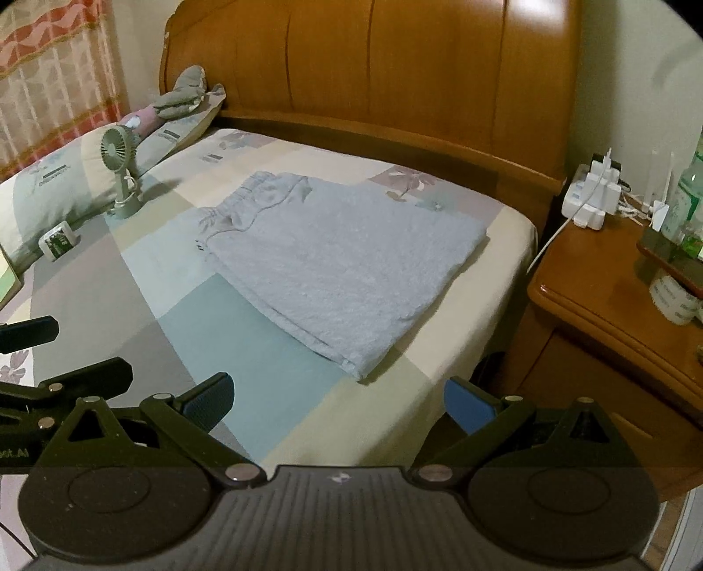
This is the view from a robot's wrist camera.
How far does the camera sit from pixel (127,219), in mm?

Roughly 591 mm from the viewpoint.

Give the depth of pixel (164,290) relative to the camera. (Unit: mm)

Looks like 416 mm.

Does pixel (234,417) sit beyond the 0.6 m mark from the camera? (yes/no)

No

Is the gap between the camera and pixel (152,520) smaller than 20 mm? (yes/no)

No

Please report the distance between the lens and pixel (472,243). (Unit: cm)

Somewhere near 37.3 cm.

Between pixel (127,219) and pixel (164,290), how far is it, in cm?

That's roughly 32.6 cm.

